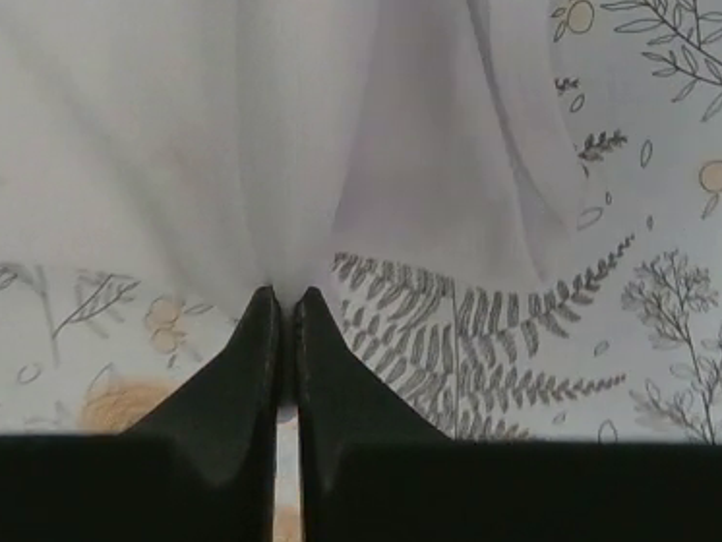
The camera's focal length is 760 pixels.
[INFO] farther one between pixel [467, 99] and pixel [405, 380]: Pixel [405, 380]
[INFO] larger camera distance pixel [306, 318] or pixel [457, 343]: Pixel [457, 343]
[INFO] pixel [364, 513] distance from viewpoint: 3.6 cm
